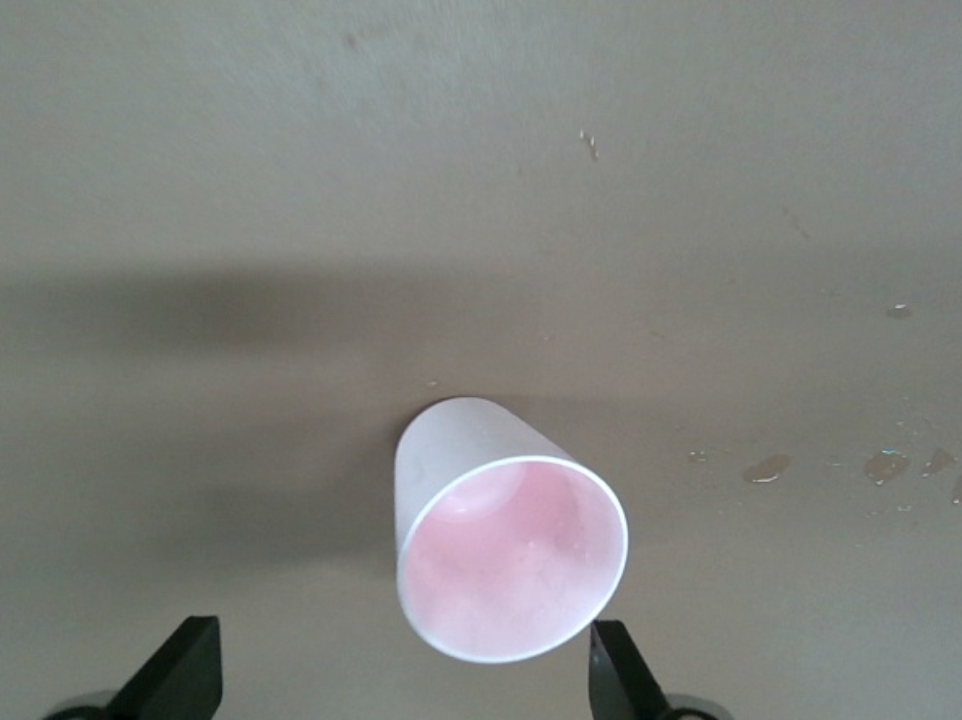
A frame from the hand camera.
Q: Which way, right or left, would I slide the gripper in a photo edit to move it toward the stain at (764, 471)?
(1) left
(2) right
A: 2
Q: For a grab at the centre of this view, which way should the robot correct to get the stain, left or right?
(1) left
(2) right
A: 2
